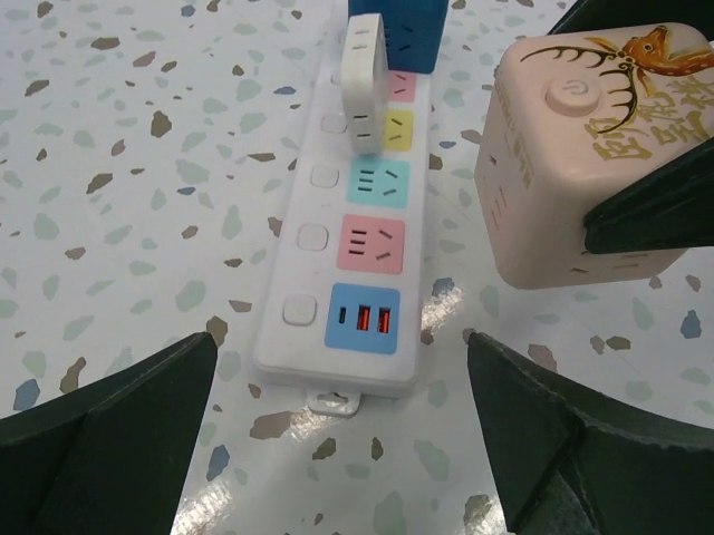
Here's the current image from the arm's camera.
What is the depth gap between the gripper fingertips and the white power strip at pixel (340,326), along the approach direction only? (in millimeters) 39
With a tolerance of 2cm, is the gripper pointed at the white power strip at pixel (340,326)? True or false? false
